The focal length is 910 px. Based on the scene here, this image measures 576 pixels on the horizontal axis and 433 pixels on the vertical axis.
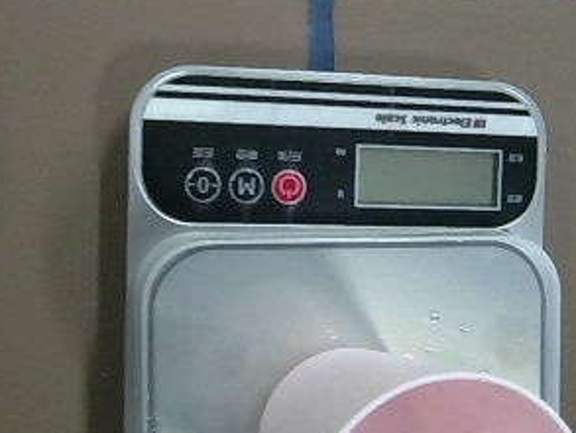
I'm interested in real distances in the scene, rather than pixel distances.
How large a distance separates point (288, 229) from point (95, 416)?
9.2 cm

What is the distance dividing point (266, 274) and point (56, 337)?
77mm

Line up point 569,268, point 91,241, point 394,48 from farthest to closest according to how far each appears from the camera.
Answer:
point 569,268 → point 394,48 → point 91,241

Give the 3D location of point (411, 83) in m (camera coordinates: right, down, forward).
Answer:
(0.043, -0.046, 0.315)

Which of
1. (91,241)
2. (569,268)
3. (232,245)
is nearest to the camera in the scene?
(232,245)

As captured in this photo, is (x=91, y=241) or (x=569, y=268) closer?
(x=91, y=241)

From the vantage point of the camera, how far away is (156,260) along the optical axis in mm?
286

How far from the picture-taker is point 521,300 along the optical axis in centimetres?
31.5

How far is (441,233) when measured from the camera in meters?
0.309

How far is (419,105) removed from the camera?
0.316 m

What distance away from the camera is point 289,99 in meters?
0.305

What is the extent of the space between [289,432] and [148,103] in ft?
0.374

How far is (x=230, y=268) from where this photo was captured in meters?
0.290

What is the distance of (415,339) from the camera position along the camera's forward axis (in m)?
0.307

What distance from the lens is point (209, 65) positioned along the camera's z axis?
31.7 cm

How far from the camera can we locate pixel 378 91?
312 mm

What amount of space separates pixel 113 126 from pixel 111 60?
0.023m

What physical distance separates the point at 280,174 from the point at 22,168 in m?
0.086

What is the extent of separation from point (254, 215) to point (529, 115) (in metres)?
0.106

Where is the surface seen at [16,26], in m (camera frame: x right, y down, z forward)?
(-0.090, -0.063, 0.299)

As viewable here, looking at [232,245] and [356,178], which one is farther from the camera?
[356,178]

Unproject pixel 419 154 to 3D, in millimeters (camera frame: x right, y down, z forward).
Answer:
(46, -22, 318)

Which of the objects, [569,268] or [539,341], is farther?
[569,268]
